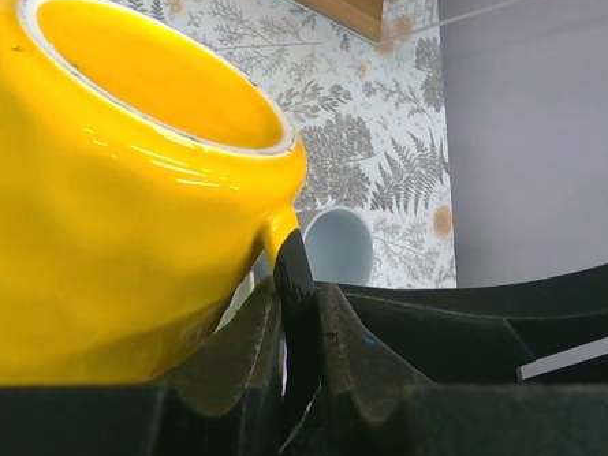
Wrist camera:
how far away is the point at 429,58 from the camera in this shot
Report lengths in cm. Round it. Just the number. 65
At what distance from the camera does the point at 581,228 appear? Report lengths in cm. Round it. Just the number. 62
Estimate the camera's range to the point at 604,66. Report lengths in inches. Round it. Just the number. 22
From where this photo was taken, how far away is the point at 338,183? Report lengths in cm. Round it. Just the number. 55
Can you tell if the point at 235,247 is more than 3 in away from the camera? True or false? true
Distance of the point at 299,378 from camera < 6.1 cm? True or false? false
